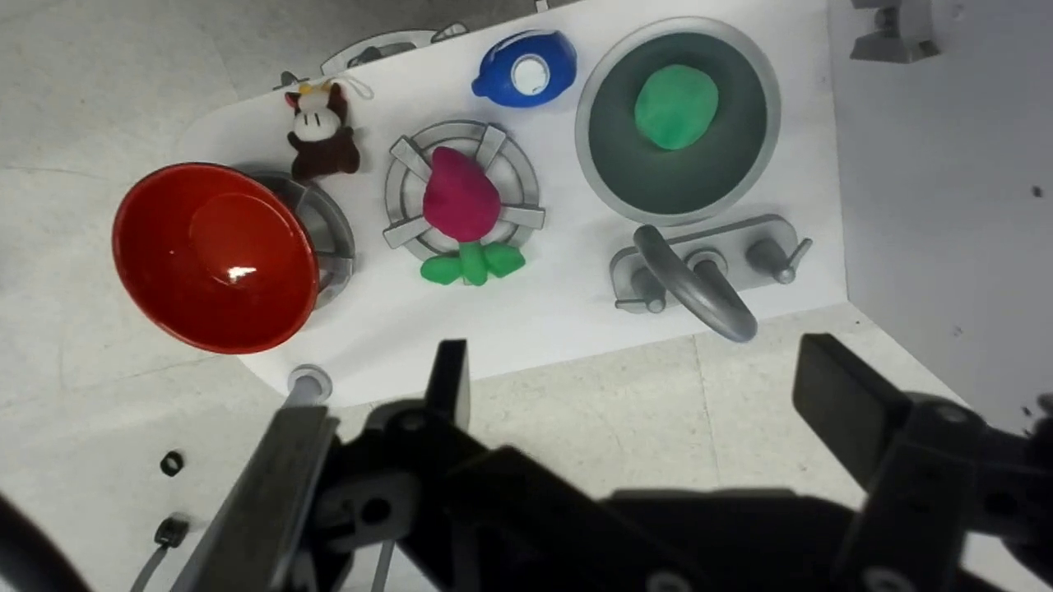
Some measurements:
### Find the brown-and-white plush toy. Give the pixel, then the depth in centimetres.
(326,156), 49.5 centimetres

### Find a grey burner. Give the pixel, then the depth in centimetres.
(520,215), 50.4 centimetres

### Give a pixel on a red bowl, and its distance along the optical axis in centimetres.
(206,271), 54.6 centimetres

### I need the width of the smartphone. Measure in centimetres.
I can't find the smartphone in this picture.

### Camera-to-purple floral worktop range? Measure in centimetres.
I can't tell, because I don't see any purple floral worktop.

